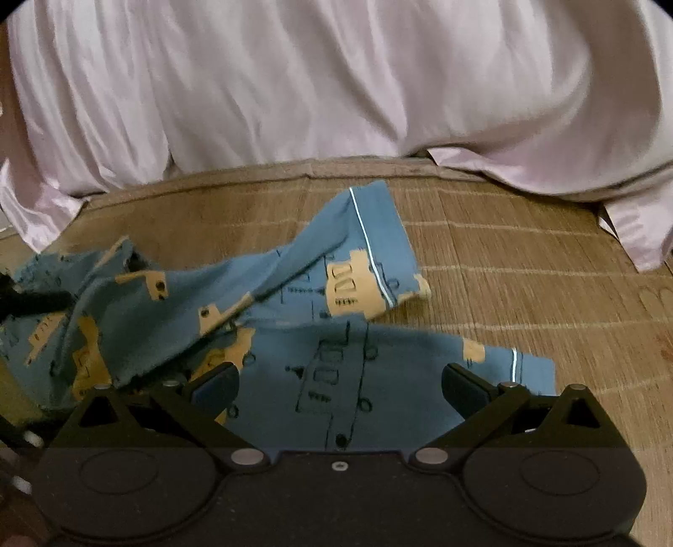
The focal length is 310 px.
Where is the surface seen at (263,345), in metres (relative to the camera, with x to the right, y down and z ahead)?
(-0.059, 0.040, 0.223)

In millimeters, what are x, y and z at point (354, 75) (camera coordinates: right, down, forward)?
(11, -254, 314)

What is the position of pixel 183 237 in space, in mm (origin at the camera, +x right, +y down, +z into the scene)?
(-185, -61, 327)

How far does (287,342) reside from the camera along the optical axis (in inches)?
8.82

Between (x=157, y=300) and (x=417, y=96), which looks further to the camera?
(x=417, y=96)

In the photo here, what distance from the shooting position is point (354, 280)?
257mm

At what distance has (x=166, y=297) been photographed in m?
0.243

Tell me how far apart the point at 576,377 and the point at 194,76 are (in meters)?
0.522

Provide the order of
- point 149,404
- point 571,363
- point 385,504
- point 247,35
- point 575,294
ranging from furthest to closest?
point 247,35
point 575,294
point 571,363
point 149,404
point 385,504

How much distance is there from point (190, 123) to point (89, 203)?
297 millimetres

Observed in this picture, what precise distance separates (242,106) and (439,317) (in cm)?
36.0

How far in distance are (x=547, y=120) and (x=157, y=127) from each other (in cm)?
51.7

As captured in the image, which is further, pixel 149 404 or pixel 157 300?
pixel 157 300

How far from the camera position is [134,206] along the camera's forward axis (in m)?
0.404

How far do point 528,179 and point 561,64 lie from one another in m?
0.145

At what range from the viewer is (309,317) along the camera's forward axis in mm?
238

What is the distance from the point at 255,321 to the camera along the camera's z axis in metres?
0.239

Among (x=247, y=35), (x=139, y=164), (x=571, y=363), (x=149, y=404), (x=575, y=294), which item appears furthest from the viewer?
(x=139, y=164)

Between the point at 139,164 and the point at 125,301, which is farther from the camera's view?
the point at 139,164

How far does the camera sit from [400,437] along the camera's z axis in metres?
0.171

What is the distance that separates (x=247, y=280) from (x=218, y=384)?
0.171 metres

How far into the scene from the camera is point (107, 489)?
0.036 m

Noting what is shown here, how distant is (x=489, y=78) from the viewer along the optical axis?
251 mm
